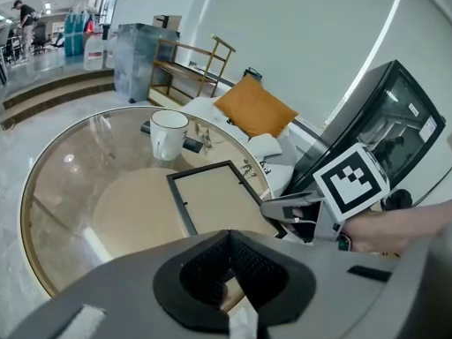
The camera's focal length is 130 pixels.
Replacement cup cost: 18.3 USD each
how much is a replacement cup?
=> 18.3 USD each
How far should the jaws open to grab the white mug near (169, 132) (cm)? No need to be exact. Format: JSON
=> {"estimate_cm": 7}
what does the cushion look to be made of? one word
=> Fabric
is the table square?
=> No, the table is round.
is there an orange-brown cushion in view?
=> Yes, near the wall.
